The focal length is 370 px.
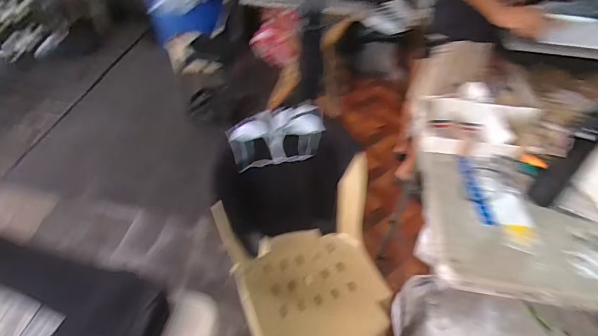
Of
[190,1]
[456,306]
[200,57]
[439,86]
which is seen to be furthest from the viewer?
[190,1]

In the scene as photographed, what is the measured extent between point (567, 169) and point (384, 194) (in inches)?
41.63

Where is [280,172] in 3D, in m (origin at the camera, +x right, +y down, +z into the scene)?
(-0.058, 0.014, 1.117)

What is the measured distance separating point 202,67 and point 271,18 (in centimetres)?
71.0

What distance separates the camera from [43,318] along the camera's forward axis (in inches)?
24.40

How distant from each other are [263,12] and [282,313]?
90.60 inches

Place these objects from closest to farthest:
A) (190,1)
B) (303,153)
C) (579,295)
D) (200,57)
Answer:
1. (579,295)
2. (303,153)
3. (200,57)
4. (190,1)

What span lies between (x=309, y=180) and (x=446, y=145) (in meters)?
0.404

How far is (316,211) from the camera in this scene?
116.8cm

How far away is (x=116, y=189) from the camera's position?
1801mm

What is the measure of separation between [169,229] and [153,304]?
113.3cm

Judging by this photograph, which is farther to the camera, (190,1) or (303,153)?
(190,1)

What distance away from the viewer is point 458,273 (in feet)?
2.401

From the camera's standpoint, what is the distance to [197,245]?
5.342 feet

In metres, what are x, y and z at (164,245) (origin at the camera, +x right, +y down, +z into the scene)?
(-0.585, 0.335, 1.599)

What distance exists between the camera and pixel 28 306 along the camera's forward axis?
24.74 inches

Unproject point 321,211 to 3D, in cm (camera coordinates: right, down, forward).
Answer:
(7.2, 13.9, 117.0)

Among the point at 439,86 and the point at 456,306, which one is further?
the point at 439,86

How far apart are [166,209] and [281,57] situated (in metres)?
1.499

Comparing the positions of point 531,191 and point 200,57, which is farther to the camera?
point 200,57

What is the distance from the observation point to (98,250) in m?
1.610

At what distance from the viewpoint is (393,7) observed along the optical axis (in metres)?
2.331

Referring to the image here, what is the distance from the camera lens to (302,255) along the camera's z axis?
113.4 centimetres
